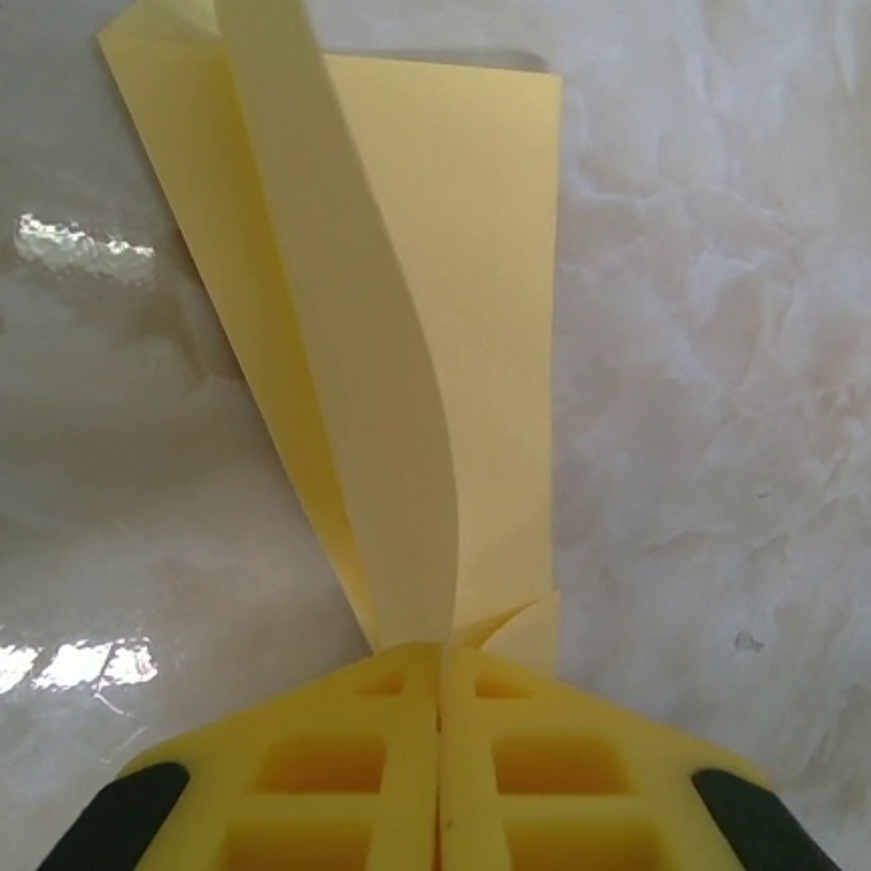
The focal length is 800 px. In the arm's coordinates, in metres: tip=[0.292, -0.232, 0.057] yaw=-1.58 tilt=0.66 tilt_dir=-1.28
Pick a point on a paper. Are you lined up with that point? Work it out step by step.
Paper: at (361, 200)
Going straight down, the gripper lands at: (280, 546)
Gap right in the picture ≈ 0.014 m
Gap up in the picture ≈ 0.053 m
Picture right, in the arm's axes = (cos(yaw), sin(yaw)) = (cos(-1.58), sin(-1.58)) = (-0.009, -1.000)
Picture up, in the arm's axes = (-sin(yaw), cos(yaw)) = (1.000, -0.009)
Move = gap right × picture right + gap up × picture up = 0.014 × (-0.009, -1.000) + 0.053 × (1.000, -0.009) = (0.053, -0.014) m
New position = tip + move = (0.292, -0.232) + (0.053, -0.014) = (0.345, -0.246) m
Distance to move = √(0.053² + (-0.014)²) = 0.055 m
Lined up (within 0.02 m)? 0.055 ≥ 0.02, so no
